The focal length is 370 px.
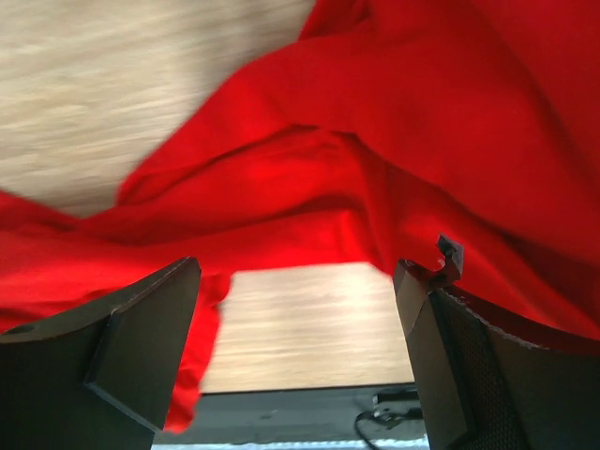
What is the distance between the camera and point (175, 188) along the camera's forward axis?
219 mm

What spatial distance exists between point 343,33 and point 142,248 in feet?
0.519

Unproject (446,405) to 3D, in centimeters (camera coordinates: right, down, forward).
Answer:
(3.9, 4.9, 9.8)

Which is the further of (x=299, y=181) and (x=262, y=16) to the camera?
(x=299, y=181)

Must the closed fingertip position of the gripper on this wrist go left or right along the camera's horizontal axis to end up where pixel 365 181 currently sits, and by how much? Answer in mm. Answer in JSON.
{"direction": "right", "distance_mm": 38}

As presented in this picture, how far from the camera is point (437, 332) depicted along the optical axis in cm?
10.5

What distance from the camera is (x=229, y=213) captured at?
0.223 metres

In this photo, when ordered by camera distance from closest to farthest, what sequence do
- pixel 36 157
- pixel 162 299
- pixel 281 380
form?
pixel 162 299
pixel 36 157
pixel 281 380

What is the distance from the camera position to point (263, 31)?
17.8 centimetres

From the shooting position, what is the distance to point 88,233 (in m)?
0.238

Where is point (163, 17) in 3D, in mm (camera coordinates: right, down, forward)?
(-67, -101, 177)

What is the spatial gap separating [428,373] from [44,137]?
0.795 feet

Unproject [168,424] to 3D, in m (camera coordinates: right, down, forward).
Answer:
(-0.133, 0.199, 0.363)

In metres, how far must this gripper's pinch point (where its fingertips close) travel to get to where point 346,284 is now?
0.135

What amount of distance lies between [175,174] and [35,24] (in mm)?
98

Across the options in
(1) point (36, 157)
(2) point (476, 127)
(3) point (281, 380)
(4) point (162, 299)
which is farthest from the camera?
(3) point (281, 380)

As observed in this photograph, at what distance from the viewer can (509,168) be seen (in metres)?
0.174

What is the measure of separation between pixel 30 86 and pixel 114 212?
0.081 metres

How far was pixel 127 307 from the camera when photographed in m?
0.093

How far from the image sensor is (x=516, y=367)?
0.219 feet

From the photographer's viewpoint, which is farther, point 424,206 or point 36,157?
point 36,157

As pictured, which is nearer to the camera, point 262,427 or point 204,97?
point 204,97

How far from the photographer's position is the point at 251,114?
191 millimetres

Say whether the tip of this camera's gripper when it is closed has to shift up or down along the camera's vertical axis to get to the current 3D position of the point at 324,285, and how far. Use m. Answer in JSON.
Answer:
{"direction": "down", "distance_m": 0.028}

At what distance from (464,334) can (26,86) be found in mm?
245

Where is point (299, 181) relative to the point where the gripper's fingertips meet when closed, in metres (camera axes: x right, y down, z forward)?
(0.002, -0.043, 0.062)

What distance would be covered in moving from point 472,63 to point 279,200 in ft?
0.392
